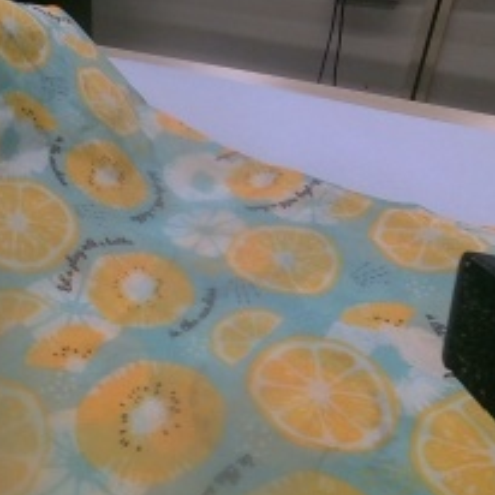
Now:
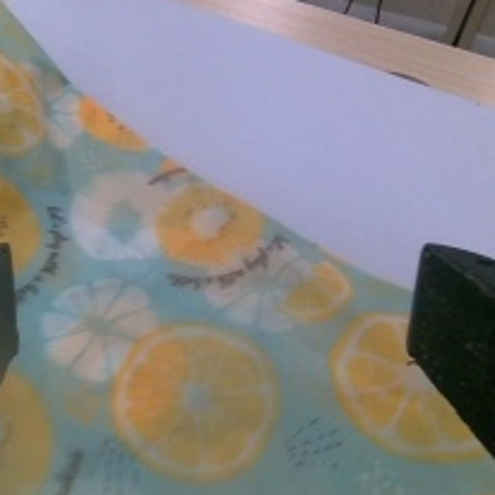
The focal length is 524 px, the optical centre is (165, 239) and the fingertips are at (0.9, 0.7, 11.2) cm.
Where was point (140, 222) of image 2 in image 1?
[214, 181]
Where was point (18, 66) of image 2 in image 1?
[116, 85]
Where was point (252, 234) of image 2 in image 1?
[297, 180]
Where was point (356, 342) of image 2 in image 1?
[384, 223]
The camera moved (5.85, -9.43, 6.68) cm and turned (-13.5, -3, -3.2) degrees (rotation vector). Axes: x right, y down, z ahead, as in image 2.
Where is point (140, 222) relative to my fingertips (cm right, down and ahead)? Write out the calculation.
Same point in image 1: (214, 181)
Lens distortion: small
With the camera's turn undone = (214, 181) rotated by (13.5, 3, 3.2) degrees = (252, 53)
Parallax in y = 53 - 222 = -169 px
Pixels from centre = 53 - 239 = -186 px
Depth = (focal length * move down - pixels from centre * move ahead) / parallax = (524 * (-9.43) - (-186) * 6.68) / (-169) = (-4941.32 - (-1242.48)) / (-169) = -3698.84 / (-169) = 21.9 cm
Right of the camera = (x - centre x) * depth / focal length = (140 - 165) * 21.9 / 524 = -1.0 cm
Down from the camera = (y - centre y) * depth / focal length = (222 - 239) * 21.9 / 524 = -0.7 cm
From the fingertips = (right, down, depth) - fingertips = (-1.0, -0.7, 21.9) - (0.9, 0.7, 11.2) = (-1.9, -1.4, 10.7) cm
Between the fingers? no
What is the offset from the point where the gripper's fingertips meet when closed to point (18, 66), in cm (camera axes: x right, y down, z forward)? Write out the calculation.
Same point in image 1: (116, 85)
Lens distortion: small
With the camera's turn undone = (116, 85) rotated by (13.5, 3, 3.2) degrees = (153, -63)
Parallax in x = 153 - 18 = 135 px
Pixels from centre = 153 - 165 = -12 px
Depth = (focal length * move right - pixels from centre * move ahead) / parallax = (524 * 5.85 - (-12) * 6.68) / 135 = (3065.4 - (-80.16)) / 135 = 3145.56 / 135 = 23.3 cm
Right of the camera = (x - centre x) * depth / focal length = (18 - 165) * 23.3 / 524 = -6.5 cm
Down from the camera = (y - centre y) * depth / focal length = (66 - 239) * 23.3 / 524 = -7.7 cm
From the fingertips = (right, down, depth) - fingertips = (-6.5, -7.7, 23.3) - (0.9, 0.7, 11.2) = (-7.4, -8.4, 12.1) cm
Between the fingers? no
